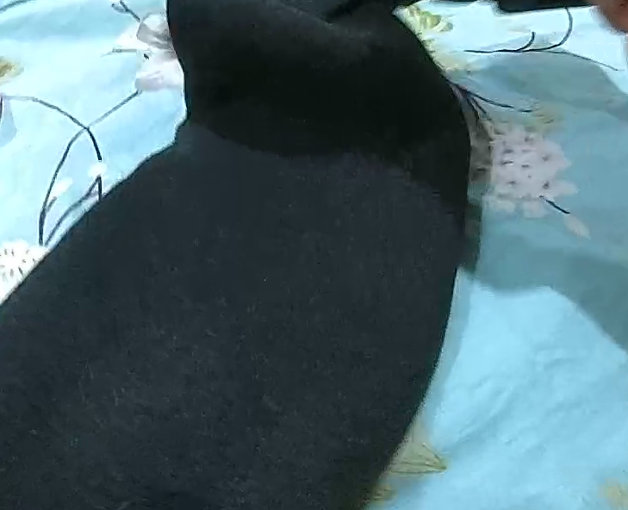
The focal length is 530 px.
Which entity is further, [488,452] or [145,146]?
[145,146]

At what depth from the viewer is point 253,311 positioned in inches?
5.40

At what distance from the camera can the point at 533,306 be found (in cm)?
14.8

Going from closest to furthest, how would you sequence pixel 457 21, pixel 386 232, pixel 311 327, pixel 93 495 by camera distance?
pixel 93 495
pixel 311 327
pixel 386 232
pixel 457 21

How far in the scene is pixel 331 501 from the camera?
0.107 meters

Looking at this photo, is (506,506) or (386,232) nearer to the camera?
(506,506)

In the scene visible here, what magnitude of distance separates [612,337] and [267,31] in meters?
0.145

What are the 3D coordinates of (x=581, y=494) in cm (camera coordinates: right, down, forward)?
(6.9, 5.5, 11.1)

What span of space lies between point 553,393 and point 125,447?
110mm

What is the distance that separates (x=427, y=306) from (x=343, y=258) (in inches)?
1.07

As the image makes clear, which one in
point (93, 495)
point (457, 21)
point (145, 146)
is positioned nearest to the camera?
point (93, 495)

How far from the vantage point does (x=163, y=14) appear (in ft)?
0.901

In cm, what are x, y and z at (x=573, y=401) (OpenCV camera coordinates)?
(7.1, 3.5, 12.7)

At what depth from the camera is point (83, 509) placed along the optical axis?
9.9 centimetres

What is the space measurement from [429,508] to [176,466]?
2.35 inches

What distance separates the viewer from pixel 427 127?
0.605ft

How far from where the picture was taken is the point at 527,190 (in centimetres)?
17.8

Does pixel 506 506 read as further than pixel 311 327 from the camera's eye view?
No

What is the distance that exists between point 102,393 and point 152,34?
0.715 feet

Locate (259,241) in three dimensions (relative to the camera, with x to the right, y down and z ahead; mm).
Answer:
(-16, -4, 154)

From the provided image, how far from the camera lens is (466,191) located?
0.177m

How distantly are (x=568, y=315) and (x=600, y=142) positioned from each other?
0.090 meters

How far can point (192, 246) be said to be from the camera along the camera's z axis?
0.152 meters
